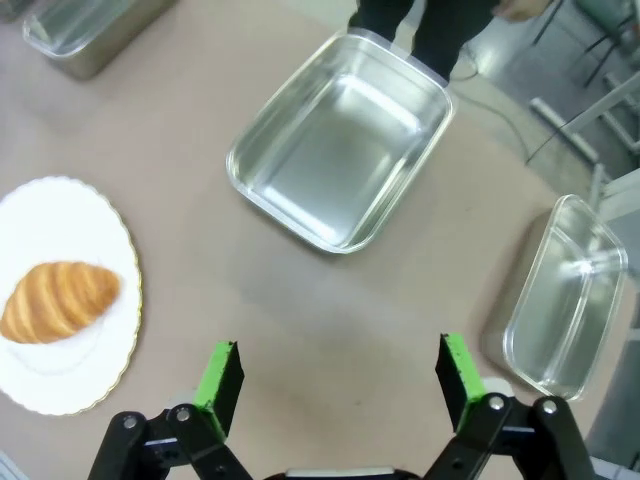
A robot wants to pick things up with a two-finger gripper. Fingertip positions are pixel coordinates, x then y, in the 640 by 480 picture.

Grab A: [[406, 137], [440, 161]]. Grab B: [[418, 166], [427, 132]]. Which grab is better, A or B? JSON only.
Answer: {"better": "A", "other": "too_narrow"}

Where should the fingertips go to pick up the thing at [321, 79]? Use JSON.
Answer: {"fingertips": [[248, 103], [309, 125]]}

